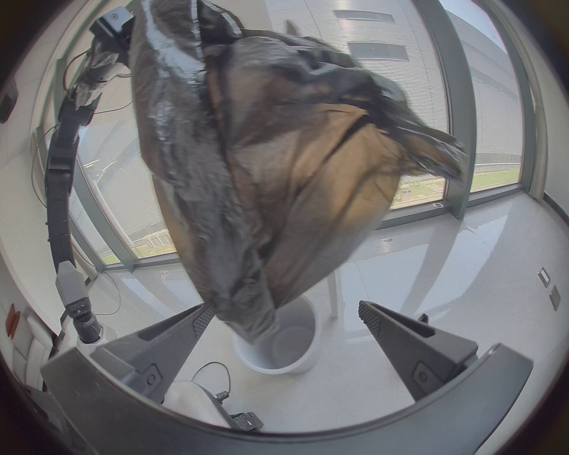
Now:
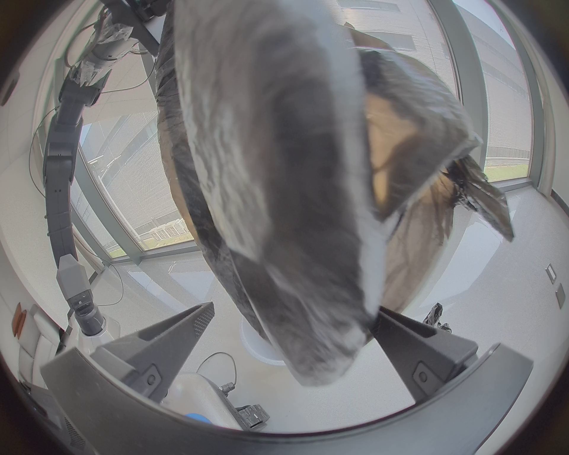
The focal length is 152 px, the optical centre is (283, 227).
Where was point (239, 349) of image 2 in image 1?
[233, 359]
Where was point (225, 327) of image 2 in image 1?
[218, 337]
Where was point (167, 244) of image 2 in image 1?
[161, 253]
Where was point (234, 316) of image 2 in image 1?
[228, 326]
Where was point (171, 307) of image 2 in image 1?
[164, 317]
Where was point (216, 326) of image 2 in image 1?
[210, 336]
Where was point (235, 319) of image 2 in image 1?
[228, 329]
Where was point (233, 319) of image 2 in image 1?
[227, 329]
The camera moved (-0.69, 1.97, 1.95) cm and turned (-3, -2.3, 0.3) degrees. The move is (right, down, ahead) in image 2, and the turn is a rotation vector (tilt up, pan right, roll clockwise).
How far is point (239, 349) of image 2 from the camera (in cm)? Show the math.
In image 1: (233, 359)
Lens distortion: too large to triangulate
Depth by eye ~ 47.4 cm
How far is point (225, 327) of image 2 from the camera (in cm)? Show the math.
In image 1: (218, 337)
Lens distortion: too large to triangulate
Depth by eye ~ 56.6 cm
